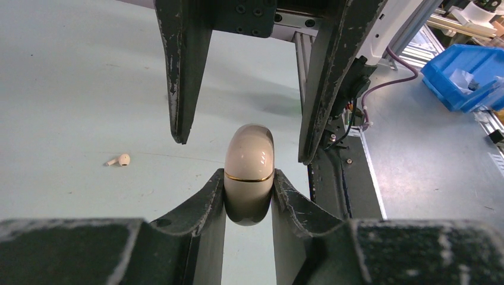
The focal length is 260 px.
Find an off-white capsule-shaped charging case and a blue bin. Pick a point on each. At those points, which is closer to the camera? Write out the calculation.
Off-white capsule-shaped charging case: pixel (249, 165), depth ≈ 10.9 cm
Blue bin: pixel (478, 59), depth ≈ 73.7 cm
Depths: 10.9 < 73.7
Closer to the camera: off-white capsule-shaped charging case
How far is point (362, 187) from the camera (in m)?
0.45
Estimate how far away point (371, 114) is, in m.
0.59
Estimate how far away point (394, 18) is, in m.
0.38
